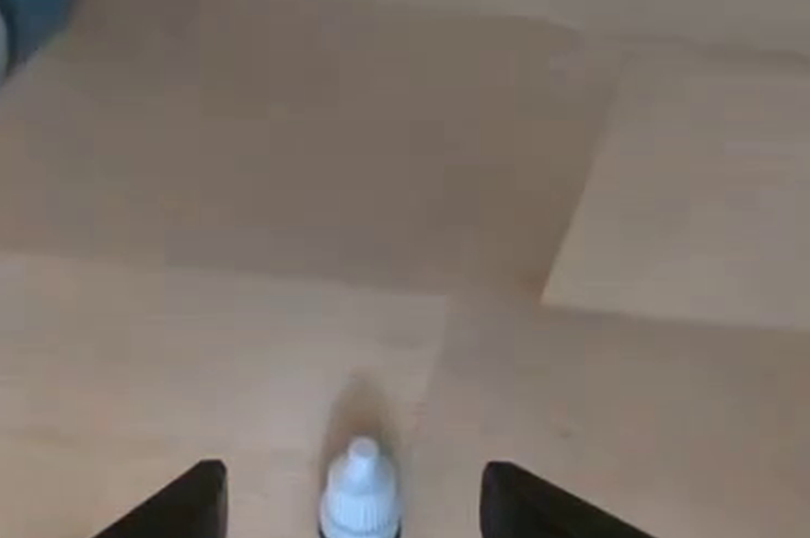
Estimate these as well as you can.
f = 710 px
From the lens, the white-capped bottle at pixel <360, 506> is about 14.6 centimeters away.
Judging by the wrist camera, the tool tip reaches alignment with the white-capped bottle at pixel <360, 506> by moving down.
